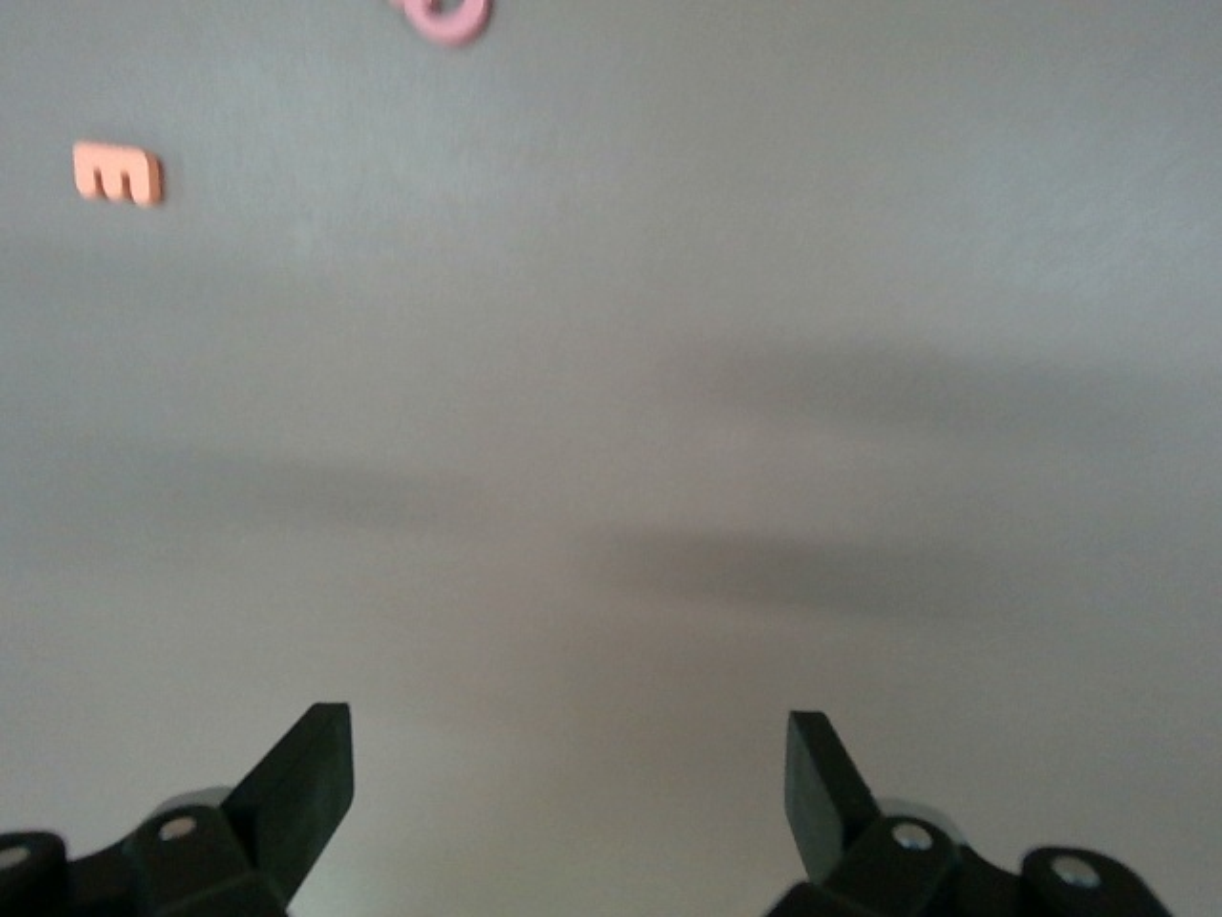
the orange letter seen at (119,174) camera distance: 306mm.
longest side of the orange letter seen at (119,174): 35mm.
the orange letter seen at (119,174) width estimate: 23mm.
